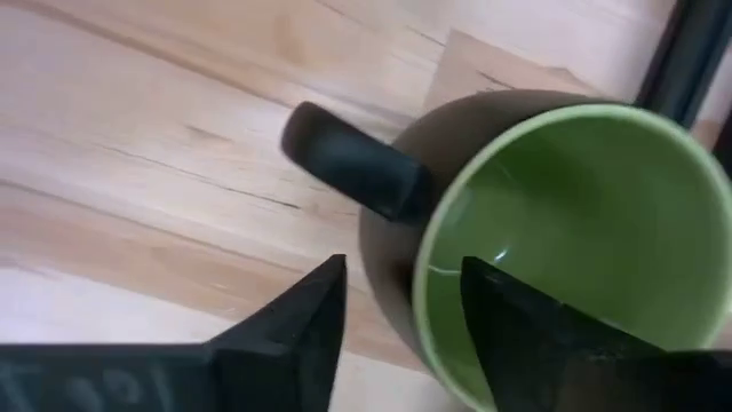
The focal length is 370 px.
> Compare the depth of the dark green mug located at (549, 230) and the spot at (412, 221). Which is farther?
the dark green mug located at (549, 230)
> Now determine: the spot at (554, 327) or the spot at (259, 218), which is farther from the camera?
the spot at (259, 218)
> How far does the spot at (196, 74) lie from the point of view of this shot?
around 6.7 inches
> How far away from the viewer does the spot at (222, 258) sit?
around 7.2 inches
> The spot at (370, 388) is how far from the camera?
around 8.0 inches
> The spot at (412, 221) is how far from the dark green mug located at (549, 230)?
around 3.9 inches
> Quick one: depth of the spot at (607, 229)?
around 5.4 inches
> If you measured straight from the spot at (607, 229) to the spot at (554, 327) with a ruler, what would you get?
around 3.7 inches
